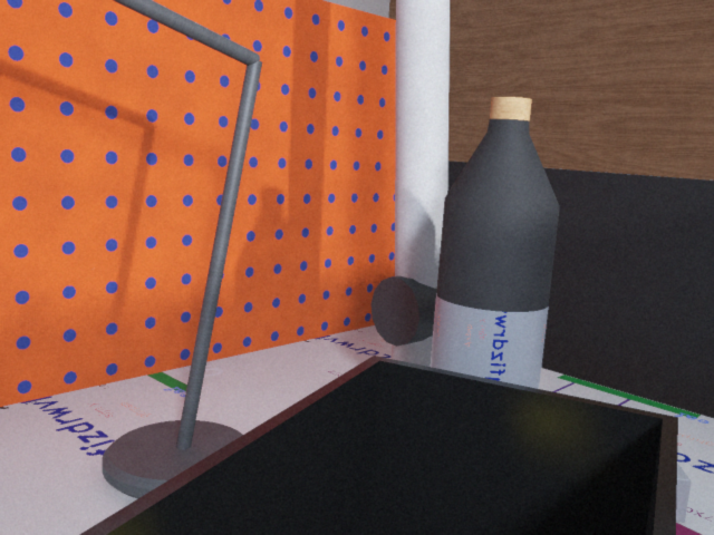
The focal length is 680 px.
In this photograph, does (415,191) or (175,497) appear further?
(415,191)

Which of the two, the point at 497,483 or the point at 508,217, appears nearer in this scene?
the point at 497,483

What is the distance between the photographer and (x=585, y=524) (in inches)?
16.93

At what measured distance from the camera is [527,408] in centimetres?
43.6

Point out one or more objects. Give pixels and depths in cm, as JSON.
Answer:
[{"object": "bottle", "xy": [497, 255], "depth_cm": 49.3}]

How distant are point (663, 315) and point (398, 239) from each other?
401 mm

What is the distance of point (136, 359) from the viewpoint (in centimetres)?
75.1

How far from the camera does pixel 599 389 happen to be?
31.94 inches

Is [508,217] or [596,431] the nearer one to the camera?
[596,431]

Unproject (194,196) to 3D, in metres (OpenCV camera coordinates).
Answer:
(-0.184, -0.080, 0.770)

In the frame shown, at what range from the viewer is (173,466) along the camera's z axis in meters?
0.52

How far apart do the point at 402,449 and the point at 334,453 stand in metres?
0.07

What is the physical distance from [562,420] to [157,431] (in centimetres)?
33.9

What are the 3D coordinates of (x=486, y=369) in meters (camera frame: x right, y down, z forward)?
(0.097, 0.076, 0.508)

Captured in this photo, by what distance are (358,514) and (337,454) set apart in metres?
0.07

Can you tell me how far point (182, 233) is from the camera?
2.516 ft

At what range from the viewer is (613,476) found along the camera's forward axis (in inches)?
16.48

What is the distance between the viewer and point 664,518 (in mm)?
288
